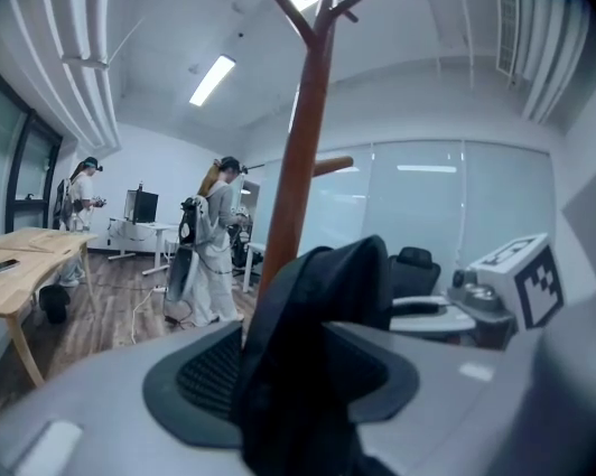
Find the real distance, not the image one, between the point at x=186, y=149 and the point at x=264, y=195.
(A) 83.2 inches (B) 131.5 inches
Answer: (A) 83.2 inches
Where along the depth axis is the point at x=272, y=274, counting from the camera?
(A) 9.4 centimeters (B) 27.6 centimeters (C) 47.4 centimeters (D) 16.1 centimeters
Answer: (D) 16.1 centimeters
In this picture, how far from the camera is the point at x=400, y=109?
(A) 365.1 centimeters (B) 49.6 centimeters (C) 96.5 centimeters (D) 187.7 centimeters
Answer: (D) 187.7 centimeters
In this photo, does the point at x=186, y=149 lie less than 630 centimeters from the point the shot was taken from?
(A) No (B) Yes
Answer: (B) Yes
